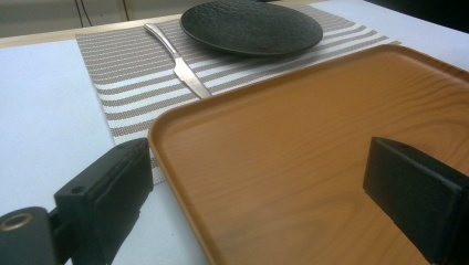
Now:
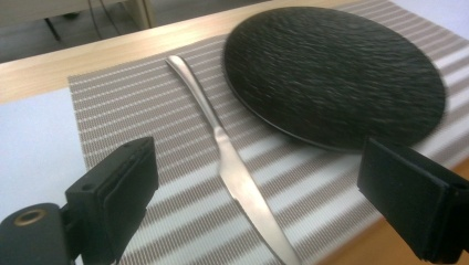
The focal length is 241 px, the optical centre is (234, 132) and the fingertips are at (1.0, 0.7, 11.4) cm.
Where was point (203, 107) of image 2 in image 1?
[166, 46]
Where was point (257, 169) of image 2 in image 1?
[199, 71]
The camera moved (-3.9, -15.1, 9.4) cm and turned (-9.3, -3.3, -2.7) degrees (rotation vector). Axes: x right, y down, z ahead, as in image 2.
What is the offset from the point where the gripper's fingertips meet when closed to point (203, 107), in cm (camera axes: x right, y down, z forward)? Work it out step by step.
Same point in image 1: (166, 46)
Lens distortion: small
Without the rotation = (166, 46) rotated by (9.3, 3.3, 2.7) degrees = (182, -3)
Parallax in y = -3 - 107 = -110 px
Pixels from centre = -3 - 132 = -135 px
Depth = (focal length * move down - pixels from centre * move ahead) / parallax = (241 * (-15.1) - (-135) * 9.4) / (-110) = (-3639.1 - (-1269)) / (-110) = -2370.1 / (-110) = 21.5 cm
Right of the camera = (x - centre x) * depth / focal length = (203 - 234) * 21.5 / 241 = -2.8 cm
Down from the camera = (y - centre y) * depth / focal length = (107 - 132) * 21.5 / 241 = -2.2 cm
Offset = (right, down, depth) - fingertips = (-2.8, -2.2, 21.5) - (1.0, 0.7, 11.4) = (-3.8, -2.9, 10.1) cm
Between the fingers? no
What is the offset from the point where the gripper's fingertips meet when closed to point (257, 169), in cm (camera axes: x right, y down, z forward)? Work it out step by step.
Same point in image 1: (199, 71)
Lens distortion: small
Without the rotation = (199, 71) rotated by (9.3, 3.3, 2.7) degrees = (216, 26)
Parallax in y = 26 - 169 = -143 px
Pixels from centre = 26 - 132 = -106 px
Depth = (focal length * move down - pixels from centre * move ahead) / parallax = (241 * (-15.1) - (-106) * 9.4) / (-143) = (-3639.1 - (-996.4)) / (-143) = -2642.7 / (-143) = 18.5 cm
Right of the camera = (x - centre x) * depth / focal length = (257 - 234) * 18.5 / 241 = 1.8 cm
Down from the camera = (y - centre y) * depth / focal length = (169 - 132) * 18.5 / 241 = 2.8 cm
Offset = (right, down, depth) - fingertips = (1.8, 2.8, 18.5) - (1.0, 0.7, 11.4) = (0.8, 2.1, 7.1) cm
Between the fingers? no
